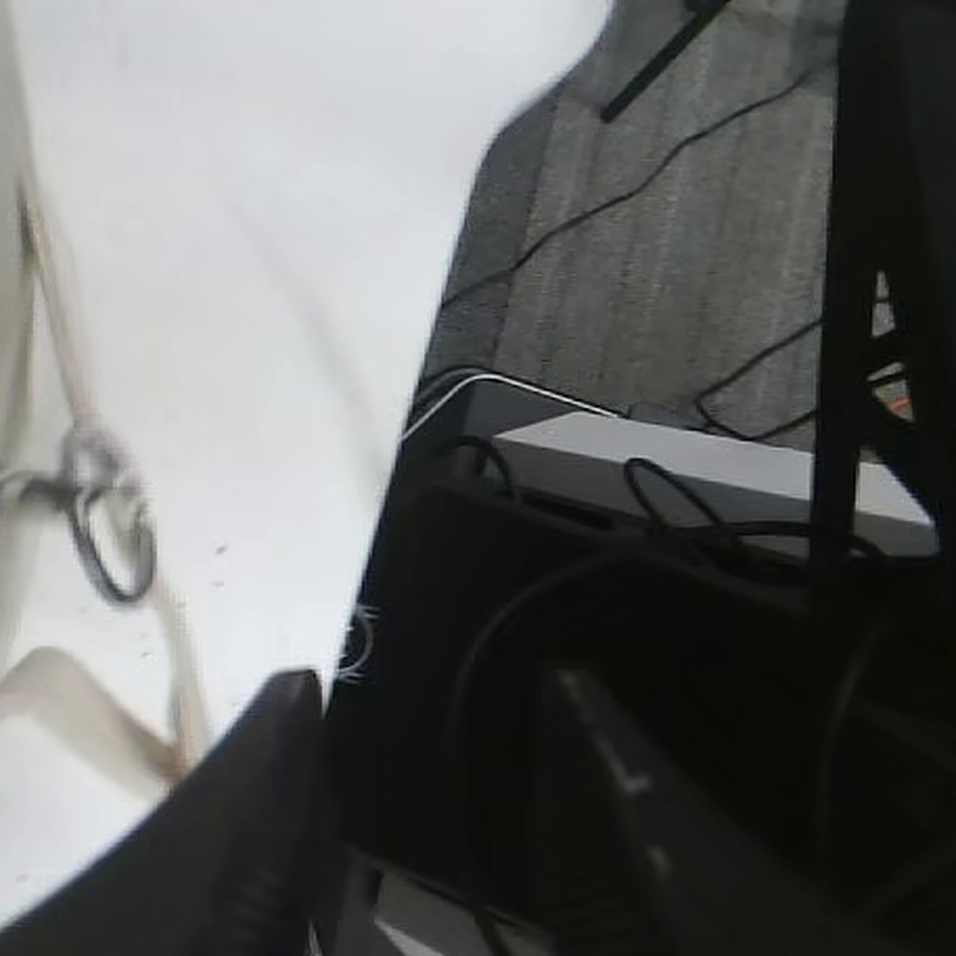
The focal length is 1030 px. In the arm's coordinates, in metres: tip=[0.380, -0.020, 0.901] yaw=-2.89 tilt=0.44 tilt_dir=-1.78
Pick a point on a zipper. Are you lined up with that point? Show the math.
Zipper: pixel (105, 526)
Where the gripper would land: (308, 620)
Error right in the picture: about -0.049 m
Error up in the picture: about 0.023 m
Picture right, in the arm's axes = (cos(yaw), sin(yaw)) = (cos(-2.89), sin(-2.89)) = (-0.969, -0.249)
Picture up, in the arm's axes = (-sin(yaw), cos(yaw)) = (0.249, -0.969)
Move = error right * picture right + error up * picture up = -0.049 * (-0.969, -0.249) + 0.023 * (0.249, -0.969) = (0.053, -0.010) m
New position = tip + move = (0.380, -0.020) + (0.053, -0.010) = (0.433, -0.030) m
Length of the move = sqrt(0.053^2 + (-0.010)^2) = 0.054 m
Lined up (within 0.02 m)? 0.054 >= 0.02, so no
